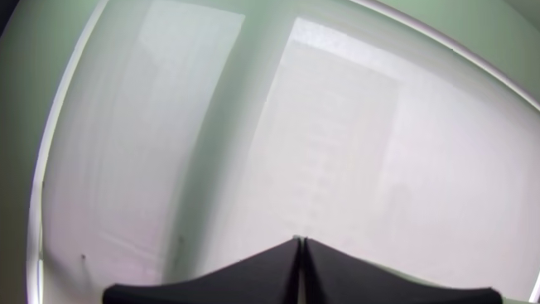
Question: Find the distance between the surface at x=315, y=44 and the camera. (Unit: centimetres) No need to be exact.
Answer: Roughly 71 centimeters

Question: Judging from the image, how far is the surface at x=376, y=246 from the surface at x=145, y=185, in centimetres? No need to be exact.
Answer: Roughly 62 centimeters

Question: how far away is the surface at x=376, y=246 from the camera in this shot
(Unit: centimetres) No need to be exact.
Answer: Roughly 68 centimeters

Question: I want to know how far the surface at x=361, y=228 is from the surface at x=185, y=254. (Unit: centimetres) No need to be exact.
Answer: Roughly 45 centimeters

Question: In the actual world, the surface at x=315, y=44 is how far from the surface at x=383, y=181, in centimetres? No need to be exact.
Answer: Roughly 40 centimeters

